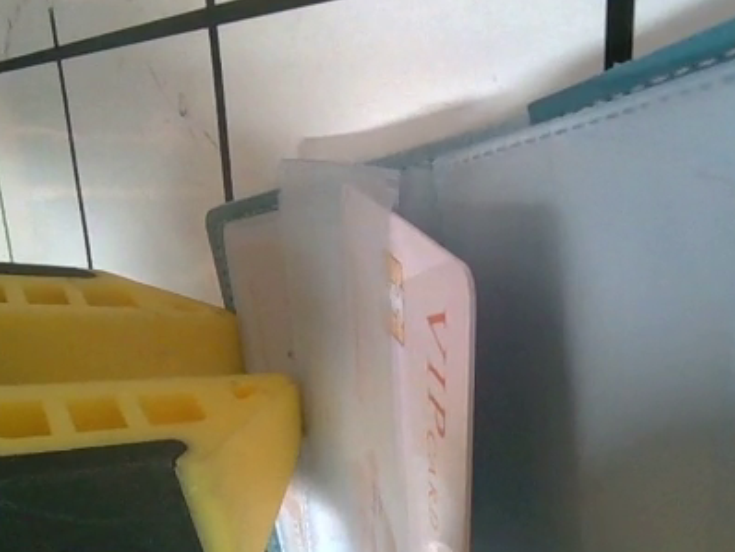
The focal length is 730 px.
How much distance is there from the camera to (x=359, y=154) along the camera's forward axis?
12.9 centimetres

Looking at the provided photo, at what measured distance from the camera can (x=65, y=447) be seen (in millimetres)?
104

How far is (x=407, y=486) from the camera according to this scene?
0.106 meters

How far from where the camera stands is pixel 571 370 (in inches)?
3.52

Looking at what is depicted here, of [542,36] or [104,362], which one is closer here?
[542,36]

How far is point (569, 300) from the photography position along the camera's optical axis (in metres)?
0.089

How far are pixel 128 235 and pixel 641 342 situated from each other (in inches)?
6.81

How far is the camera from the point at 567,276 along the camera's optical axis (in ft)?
0.290

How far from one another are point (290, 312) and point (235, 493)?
0.039 metres

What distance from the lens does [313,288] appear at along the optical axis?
0.135 m

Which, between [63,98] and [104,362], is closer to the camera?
[104,362]

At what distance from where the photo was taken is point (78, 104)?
23.2 centimetres

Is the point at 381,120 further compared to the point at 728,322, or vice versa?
the point at 381,120

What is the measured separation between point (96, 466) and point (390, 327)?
4.4cm

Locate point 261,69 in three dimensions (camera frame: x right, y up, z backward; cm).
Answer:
(-2.0, 4.0, -14.9)

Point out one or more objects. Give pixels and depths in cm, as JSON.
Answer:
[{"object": "pale pinkish card", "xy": [436, 421], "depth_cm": 9.1}]

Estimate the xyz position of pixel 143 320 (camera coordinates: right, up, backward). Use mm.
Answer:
(-45, -9, -153)
